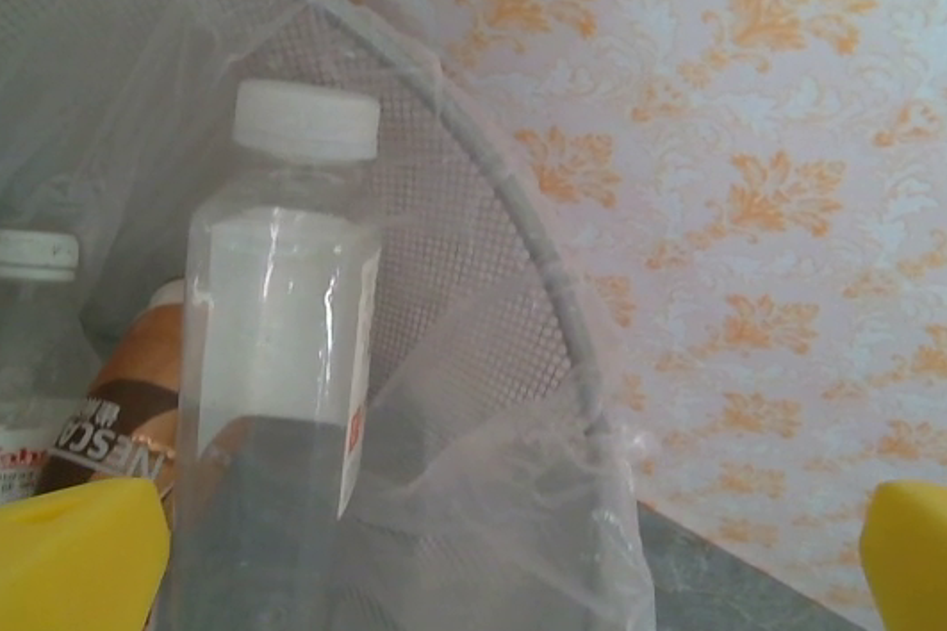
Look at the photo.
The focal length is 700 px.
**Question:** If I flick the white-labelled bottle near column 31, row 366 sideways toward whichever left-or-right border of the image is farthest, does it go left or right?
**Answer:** right

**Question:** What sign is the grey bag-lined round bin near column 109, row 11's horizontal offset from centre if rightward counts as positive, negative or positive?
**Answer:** negative

